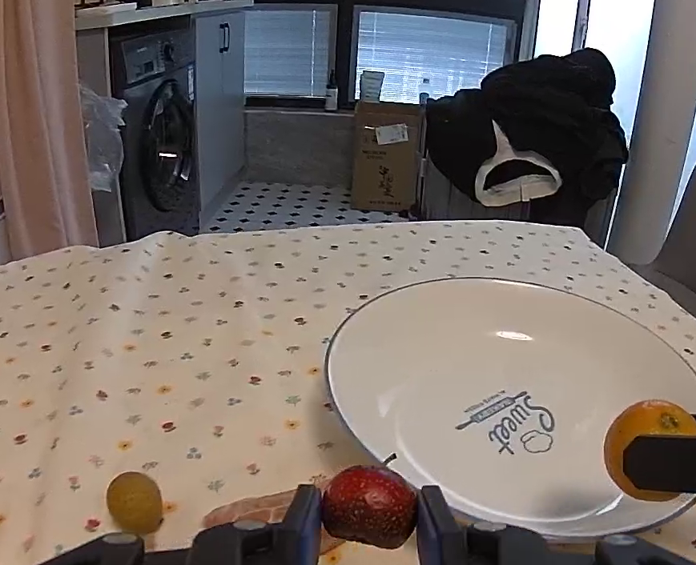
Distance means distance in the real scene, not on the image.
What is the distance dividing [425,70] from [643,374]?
261.4 cm

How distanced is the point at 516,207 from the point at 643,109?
382mm

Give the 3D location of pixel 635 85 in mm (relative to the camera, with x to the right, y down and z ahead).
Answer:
(652, -476, 1215)

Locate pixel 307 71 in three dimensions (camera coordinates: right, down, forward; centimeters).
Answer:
(-19.5, -101.5, 273.5)

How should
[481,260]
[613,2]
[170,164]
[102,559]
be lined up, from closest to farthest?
1. [102,559]
2. [481,260]
3. [613,2]
4. [170,164]

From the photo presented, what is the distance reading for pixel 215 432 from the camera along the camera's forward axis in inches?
11.37

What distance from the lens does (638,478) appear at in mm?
172

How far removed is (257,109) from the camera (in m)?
2.728

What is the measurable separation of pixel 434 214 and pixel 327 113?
1536 mm

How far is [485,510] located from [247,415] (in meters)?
0.130

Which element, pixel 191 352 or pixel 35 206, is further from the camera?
pixel 35 206

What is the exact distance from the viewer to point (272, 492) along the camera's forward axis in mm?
258

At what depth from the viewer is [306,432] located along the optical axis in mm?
294

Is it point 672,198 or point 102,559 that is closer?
point 102,559

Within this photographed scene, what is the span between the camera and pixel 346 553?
229 mm

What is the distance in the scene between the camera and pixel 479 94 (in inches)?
48.49

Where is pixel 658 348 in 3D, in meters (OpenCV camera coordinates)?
(0.183, 0.035, 0.316)

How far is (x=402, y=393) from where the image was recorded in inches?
12.21

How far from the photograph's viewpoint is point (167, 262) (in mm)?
466

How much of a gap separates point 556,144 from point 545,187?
93 millimetres

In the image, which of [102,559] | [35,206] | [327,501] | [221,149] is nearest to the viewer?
[102,559]

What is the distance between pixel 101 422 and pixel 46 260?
23.6cm

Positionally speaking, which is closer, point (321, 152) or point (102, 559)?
point (102, 559)
